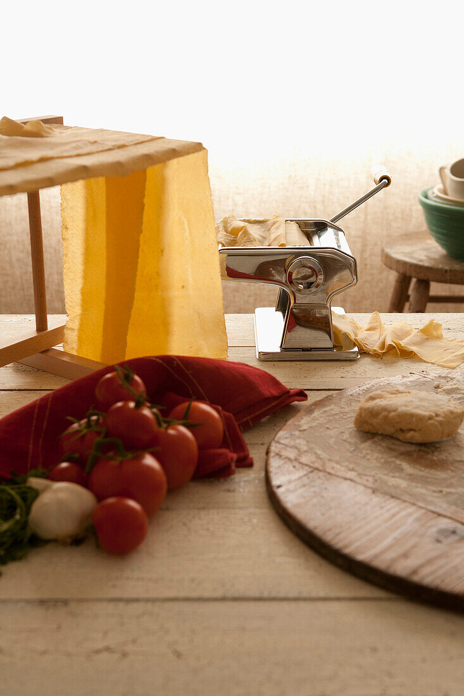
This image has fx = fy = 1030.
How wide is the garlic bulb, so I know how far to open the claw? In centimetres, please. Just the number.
6.1
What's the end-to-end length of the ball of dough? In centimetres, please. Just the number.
10.4
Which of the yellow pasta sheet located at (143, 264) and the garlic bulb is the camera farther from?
yellow pasta sheet
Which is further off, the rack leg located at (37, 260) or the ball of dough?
rack leg
